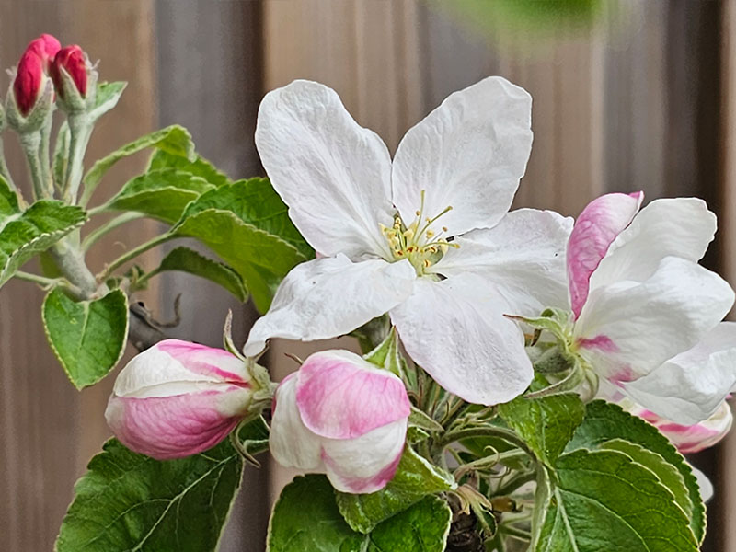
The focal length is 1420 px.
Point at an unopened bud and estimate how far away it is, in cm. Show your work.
Position in the image: (178, 398)
Edge pixels: (109, 420), (250, 378)
Size in the image = sqrt((250 - 109)^2 + (420 - 378)^2) = 147 px
Physical size: about 1.7 cm
Distance = focal length * physical size / size in the image = 1420 * 1.7 / 147 = 16.4 cm
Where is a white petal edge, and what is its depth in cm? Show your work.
Position in the image: (326, 170)
Edge pixels: (281, 89), (379, 255)
Size in the image = sqrt((379 - 281)^2 + (255 - 89)^2) = 193 px
Physical size: about 2.4 cm
Distance = focal length * physical size / size in the image = 1420 * 2.4 / 193 = 17.7 cm
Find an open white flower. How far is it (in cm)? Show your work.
Position in the image: (416, 232)
Edge pixels: (267, 97), (532, 373)
Size in the image = sqrt((532 - 267)^2 + (373 - 97)^2) = 383 px
Physical size: about 4.8 cm
Distance = focal length * physical size / size in the image = 1420 * 4.8 / 383 = 17.8 cm
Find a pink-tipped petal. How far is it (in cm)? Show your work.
Position in the image: (177, 420)
Edge pixels: (110, 428), (247, 409)
Size in the image = sqrt((247 - 110)^2 + (428 - 409)^2) = 138 px
Physical size: about 1.6 cm
Distance = focal length * physical size / size in the image = 1420 * 1.6 / 138 = 16.5 cm
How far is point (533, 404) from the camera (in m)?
0.171
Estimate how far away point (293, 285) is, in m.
0.167
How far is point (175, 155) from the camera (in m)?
0.242
